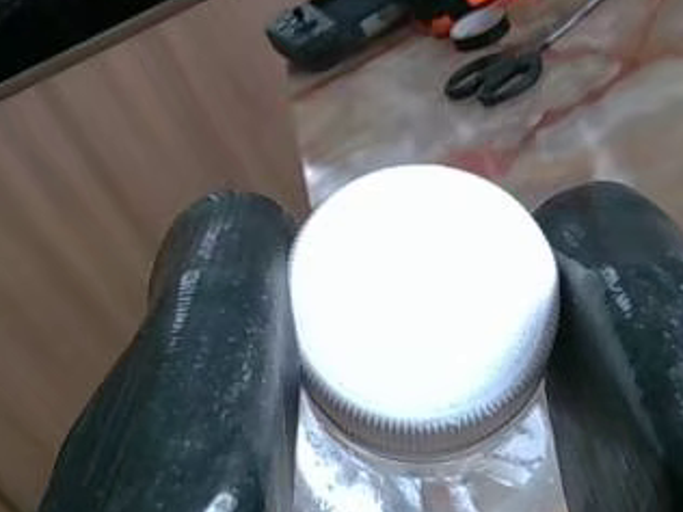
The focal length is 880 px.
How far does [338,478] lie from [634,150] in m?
0.332

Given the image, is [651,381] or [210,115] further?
[210,115]

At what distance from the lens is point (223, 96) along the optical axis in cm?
108.6

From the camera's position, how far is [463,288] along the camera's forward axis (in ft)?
0.279

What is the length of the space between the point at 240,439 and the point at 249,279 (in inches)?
0.84

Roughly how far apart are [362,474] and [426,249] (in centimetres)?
3.4

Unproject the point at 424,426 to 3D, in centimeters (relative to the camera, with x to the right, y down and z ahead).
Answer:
(0.8, 1.6, 8.2)

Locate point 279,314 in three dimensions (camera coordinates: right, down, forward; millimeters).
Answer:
(-6, 5, 80)

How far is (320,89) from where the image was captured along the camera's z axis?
63.1cm

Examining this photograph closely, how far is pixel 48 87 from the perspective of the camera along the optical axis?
104.6 cm

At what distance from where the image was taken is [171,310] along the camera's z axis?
0.250ft

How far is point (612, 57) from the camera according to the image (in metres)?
0.478

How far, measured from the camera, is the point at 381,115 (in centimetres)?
55.1

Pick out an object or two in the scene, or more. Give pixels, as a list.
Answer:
- small clear water bottle (424, 456)

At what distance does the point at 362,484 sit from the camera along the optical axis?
0.356 ft

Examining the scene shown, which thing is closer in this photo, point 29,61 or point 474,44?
point 474,44

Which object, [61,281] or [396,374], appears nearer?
[396,374]

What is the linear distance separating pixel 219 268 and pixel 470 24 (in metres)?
0.528
